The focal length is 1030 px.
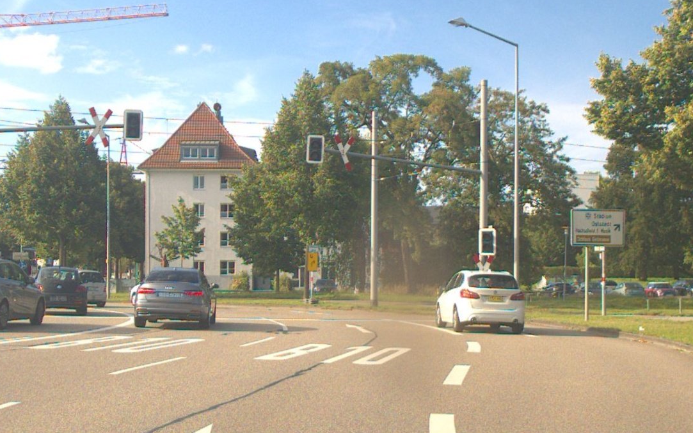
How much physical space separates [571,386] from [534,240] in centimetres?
5283

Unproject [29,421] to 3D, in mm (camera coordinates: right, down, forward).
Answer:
(-3074, 1897, 9793)

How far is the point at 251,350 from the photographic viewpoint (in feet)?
62.0

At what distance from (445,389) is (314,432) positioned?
158 inches

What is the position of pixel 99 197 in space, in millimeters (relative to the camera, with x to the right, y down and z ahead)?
(-15401, -1139, 63745)

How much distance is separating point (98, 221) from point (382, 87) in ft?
63.6

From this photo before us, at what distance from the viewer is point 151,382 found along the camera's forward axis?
1346cm

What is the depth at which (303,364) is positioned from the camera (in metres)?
16.4

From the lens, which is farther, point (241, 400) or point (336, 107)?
point (336, 107)

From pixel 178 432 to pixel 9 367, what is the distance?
6.27m

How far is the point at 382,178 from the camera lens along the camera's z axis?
185 ft

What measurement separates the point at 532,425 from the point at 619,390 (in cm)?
373

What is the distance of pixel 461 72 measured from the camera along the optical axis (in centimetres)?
6003

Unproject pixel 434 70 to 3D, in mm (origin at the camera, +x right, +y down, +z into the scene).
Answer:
(5128, -8135, 61396)

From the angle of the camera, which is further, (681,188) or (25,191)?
(25,191)

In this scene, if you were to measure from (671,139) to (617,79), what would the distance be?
246cm

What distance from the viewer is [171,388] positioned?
12658mm

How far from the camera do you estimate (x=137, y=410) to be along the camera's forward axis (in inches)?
421

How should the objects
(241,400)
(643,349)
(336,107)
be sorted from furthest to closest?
1. (336,107)
2. (643,349)
3. (241,400)

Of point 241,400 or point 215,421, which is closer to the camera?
point 215,421

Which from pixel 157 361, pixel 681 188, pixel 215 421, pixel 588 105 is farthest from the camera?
pixel 681 188

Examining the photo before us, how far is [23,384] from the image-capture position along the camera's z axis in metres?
12.8

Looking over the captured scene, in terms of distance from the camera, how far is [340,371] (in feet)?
50.6
